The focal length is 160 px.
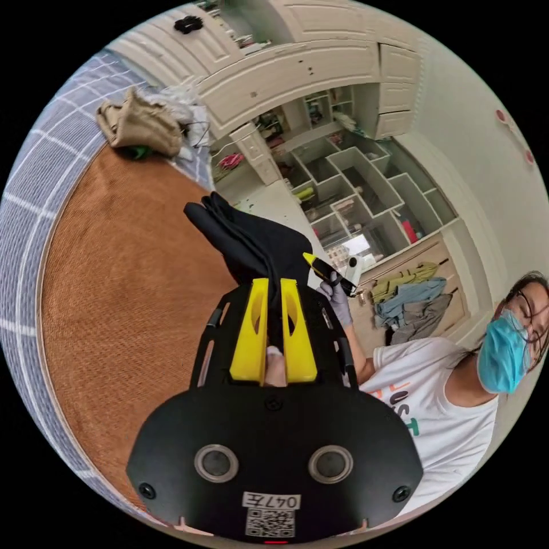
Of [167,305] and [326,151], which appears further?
[326,151]

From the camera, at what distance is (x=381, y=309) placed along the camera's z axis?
220.3 centimetres

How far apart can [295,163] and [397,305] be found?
3.442m

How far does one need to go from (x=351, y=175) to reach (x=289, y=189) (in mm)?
1600

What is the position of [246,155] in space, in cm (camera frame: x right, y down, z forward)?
(-43.1, -173.2, 183.3)

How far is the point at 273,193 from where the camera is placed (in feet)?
8.911

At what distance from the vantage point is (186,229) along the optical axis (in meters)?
0.733

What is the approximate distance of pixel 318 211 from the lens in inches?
121.53

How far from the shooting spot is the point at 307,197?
2851 millimetres

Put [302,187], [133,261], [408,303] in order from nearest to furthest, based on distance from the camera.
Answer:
[133,261] < [408,303] < [302,187]

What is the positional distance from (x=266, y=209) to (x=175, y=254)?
241.1cm

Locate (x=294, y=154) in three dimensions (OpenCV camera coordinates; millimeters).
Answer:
(362, -2764, 2913)

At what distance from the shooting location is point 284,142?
2.609m

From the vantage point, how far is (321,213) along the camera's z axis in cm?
305.4

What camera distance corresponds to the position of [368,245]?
2.558m

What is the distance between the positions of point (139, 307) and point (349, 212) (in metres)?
3.078

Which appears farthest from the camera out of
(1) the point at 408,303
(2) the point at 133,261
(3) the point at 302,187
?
(3) the point at 302,187

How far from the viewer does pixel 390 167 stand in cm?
253.0

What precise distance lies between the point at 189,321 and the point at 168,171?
2.986 feet

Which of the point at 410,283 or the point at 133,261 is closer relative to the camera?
the point at 133,261

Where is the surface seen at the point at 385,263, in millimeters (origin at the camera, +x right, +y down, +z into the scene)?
(1793, -278, 2345)

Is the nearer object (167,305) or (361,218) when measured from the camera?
(167,305)

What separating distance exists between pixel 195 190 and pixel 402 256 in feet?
9.708
